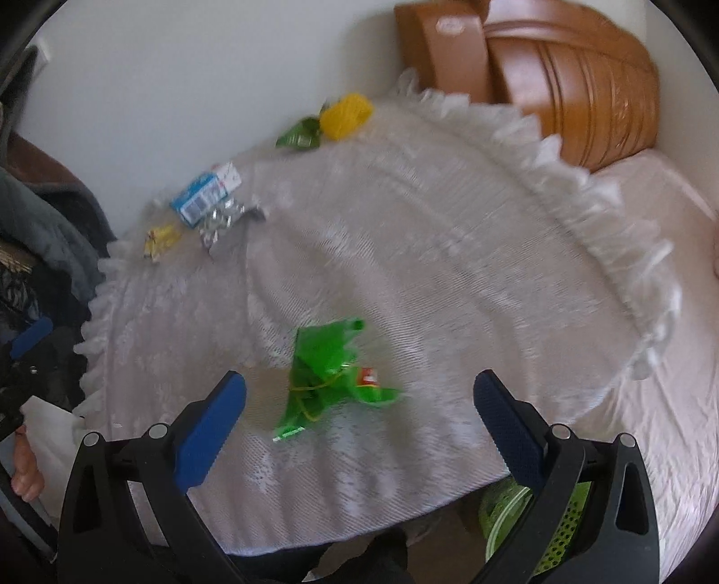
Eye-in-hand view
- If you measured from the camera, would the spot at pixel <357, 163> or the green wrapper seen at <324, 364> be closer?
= green wrapper seen at <324, 364>
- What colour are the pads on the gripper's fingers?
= The pads are blue.
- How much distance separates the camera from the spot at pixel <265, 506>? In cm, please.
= 14.5
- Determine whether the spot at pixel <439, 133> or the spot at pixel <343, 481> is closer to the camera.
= spot at pixel <343, 481>
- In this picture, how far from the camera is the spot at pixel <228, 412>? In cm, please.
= 9.0
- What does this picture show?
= A gripper with two blue-padded fingers is held over a cloth-covered table with a crumpled green wrapper in the middle and a few other small items and wrappers near the wall.
